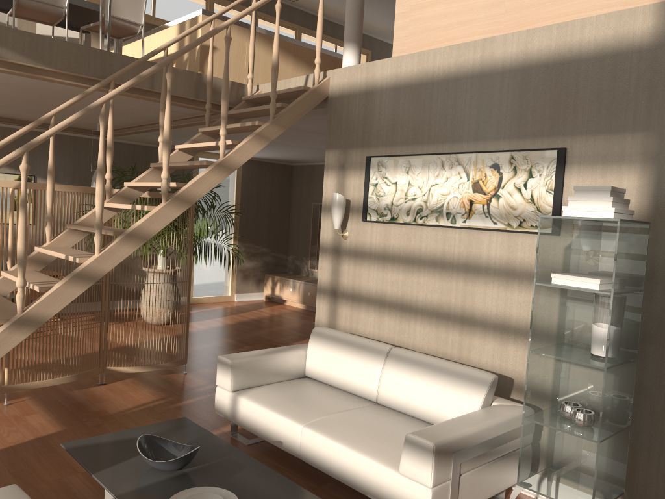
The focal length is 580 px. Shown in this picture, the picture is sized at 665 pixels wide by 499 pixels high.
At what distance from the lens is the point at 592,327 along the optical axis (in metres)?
2.65

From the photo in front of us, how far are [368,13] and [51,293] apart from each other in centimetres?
838

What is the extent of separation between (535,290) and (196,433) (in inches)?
76.3

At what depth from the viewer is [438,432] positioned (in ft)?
8.65

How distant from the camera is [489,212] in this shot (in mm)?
3553

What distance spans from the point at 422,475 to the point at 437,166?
6.70ft

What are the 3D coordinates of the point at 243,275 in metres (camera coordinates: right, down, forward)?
(-1.51, 0.43, 9.71)

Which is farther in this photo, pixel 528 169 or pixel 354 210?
pixel 354 210

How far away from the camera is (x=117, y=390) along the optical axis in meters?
4.71

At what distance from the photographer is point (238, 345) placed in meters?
6.54

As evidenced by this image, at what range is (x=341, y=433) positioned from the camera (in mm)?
3055

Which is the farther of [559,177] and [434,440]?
[559,177]

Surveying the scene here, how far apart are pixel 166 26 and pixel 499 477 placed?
5976 mm

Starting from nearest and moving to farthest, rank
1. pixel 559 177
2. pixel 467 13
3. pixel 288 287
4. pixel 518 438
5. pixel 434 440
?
pixel 434 440, pixel 518 438, pixel 559 177, pixel 467 13, pixel 288 287

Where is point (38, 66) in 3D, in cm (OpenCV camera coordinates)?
(-212, -132, 415)

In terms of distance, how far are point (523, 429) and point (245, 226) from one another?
7429 millimetres

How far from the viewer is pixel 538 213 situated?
10.9ft

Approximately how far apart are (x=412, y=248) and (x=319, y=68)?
1668 mm

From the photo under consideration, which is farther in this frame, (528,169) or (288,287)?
(288,287)

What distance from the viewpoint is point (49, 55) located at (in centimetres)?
419

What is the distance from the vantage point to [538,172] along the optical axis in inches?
131

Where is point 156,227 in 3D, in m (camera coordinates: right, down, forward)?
(-1.14, -0.14, 3.73)

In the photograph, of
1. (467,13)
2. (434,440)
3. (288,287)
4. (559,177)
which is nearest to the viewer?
(434,440)
